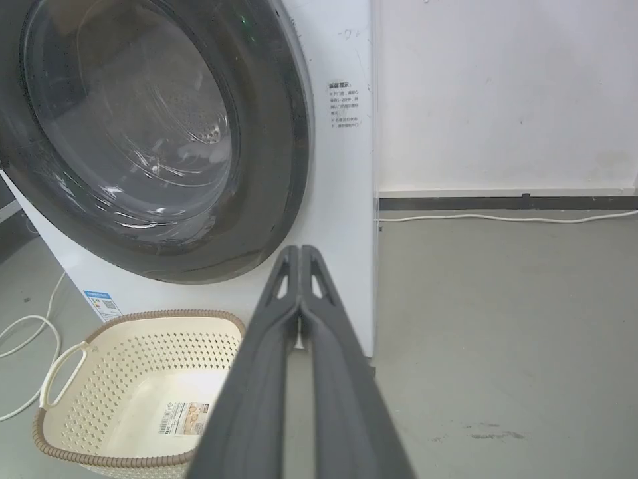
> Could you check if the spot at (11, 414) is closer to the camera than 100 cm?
yes
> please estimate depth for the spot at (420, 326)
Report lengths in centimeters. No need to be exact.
68 cm
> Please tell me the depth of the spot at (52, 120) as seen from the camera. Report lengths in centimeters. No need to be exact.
43 cm
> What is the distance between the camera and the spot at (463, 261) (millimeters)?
819 mm
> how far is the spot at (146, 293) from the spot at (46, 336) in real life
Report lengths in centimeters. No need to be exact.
39 cm
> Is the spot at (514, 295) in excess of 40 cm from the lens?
yes
